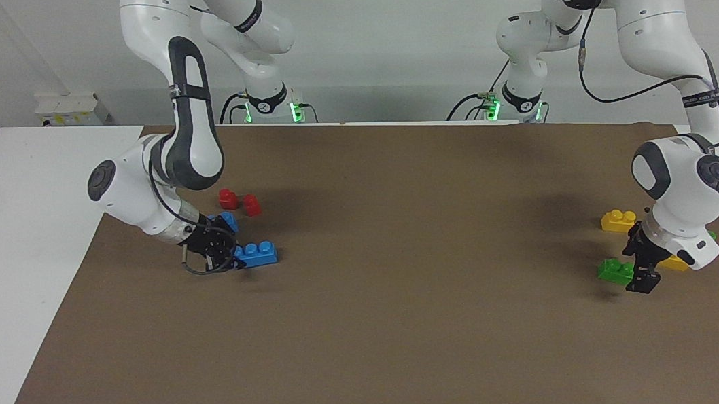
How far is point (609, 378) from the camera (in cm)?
83.5
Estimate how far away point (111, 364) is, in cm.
83.4
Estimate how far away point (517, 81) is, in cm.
126.3
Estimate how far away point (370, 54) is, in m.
1.774
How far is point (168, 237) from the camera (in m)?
0.770
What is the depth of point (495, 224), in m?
1.045
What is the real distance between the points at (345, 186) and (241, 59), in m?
0.469
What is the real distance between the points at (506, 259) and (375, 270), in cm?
31.2
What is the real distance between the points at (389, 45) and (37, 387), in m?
1.530
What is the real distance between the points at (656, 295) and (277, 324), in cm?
84.5
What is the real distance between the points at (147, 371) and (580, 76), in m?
1.962
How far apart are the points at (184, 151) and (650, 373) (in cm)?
97.4
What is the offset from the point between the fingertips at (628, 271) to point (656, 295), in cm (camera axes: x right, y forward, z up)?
6.7, 0.5, -5.5
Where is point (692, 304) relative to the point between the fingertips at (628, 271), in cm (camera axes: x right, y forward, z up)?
14.0, -0.7, -7.2
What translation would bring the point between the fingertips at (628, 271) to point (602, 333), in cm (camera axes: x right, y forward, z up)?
-8.4, -5.2, -12.3
